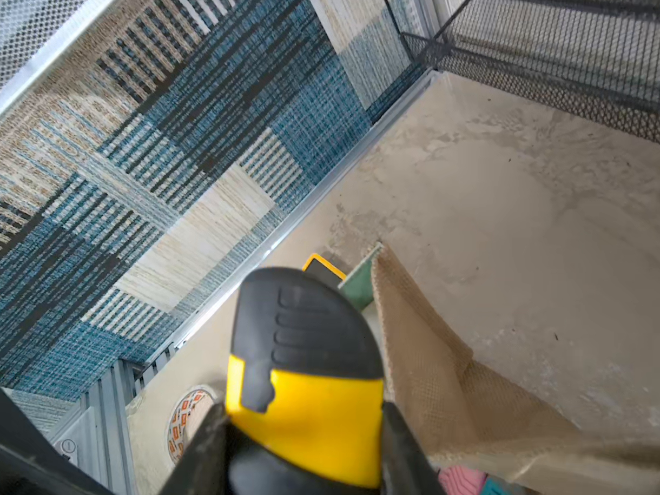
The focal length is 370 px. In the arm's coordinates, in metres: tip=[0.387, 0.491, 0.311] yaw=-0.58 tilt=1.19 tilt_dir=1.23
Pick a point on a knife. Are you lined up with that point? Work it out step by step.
Knife: at (304, 394)
Where the gripper would land if lowered vertically: (302, 429)
Offset right in the picture ≈ 0.013 m
Offset up in the picture ≈ 0.002 m
Picture right, in the arm's axes = (cos(yaw), sin(yaw)) = (cos(-0.58), sin(-0.58)) = (0.836, -0.548)
Picture up, in the arm's axes = (-sin(yaw), cos(yaw)) = (0.548, 0.836)
Move = offset right · picture right + offset up · picture up = 0.013 · (0.836, -0.548) + 0.002 · (0.548, 0.836) = (0.012, -0.005) m
Target = tip + move = (0.387, 0.491) + (0.012, -0.005) = (0.399, 0.486) m
Distance to move = √(0.012² + (-0.005)²) = 0.013 m
Lined up (within 0.02 m)? 0.013 < 0.02, so yes
